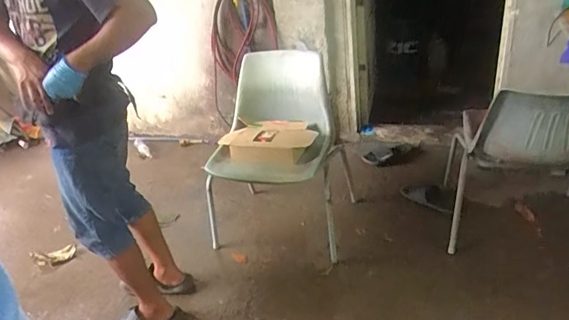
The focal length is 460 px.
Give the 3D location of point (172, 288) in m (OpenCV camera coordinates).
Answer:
(-0.427, 0.492, 1.757)

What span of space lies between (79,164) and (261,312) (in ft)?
2.75

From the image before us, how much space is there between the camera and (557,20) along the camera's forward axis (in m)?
1.62

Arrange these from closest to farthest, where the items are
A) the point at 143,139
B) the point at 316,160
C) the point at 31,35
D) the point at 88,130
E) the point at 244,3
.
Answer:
1. the point at 31,35
2. the point at 88,130
3. the point at 316,160
4. the point at 244,3
5. the point at 143,139

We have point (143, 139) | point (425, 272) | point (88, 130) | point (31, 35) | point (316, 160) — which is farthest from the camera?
point (143, 139)

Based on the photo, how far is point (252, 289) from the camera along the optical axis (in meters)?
1.78

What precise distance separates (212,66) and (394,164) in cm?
113.0

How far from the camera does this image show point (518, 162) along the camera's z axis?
158.8 cm

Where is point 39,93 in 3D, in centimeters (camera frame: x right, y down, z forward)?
(-64.4, -17.5, 120.7)

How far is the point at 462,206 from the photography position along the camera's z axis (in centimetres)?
189.7

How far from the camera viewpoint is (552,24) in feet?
5.46

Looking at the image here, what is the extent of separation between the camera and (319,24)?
2.07 m

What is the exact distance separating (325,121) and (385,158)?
2.023 ft

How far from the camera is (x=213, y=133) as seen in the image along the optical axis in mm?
2714

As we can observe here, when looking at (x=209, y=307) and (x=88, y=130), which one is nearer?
(x=88, y=130)

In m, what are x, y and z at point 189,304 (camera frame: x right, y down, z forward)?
(-0.360, 0.548, 1.743)

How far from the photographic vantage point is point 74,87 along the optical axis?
1.16 meters

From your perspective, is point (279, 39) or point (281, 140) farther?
point (279, 39)

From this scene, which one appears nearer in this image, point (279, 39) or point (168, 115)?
point (279, 39)

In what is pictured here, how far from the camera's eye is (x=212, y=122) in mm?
2712

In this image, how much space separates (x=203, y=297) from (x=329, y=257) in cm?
53.7

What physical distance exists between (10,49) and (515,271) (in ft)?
6.00

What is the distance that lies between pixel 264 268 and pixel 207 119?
1081 millimetres
